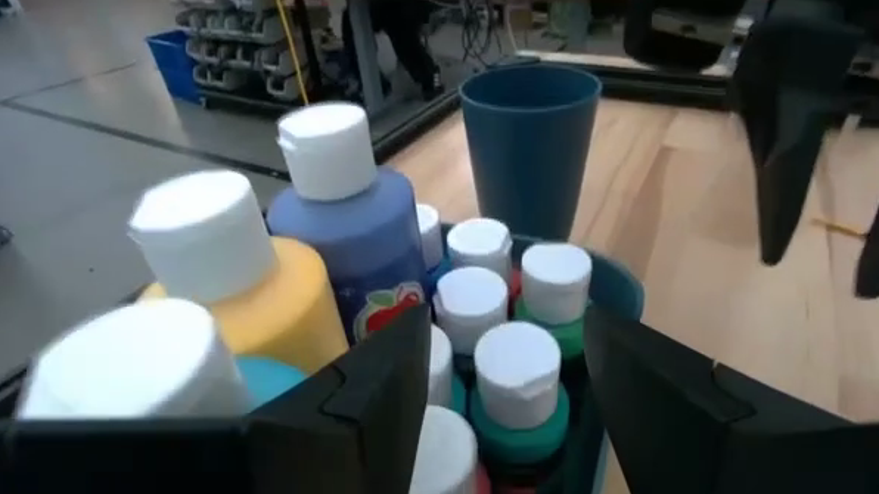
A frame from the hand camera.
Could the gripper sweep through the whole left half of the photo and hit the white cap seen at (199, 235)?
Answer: yes
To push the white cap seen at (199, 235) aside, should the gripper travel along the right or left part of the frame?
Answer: left
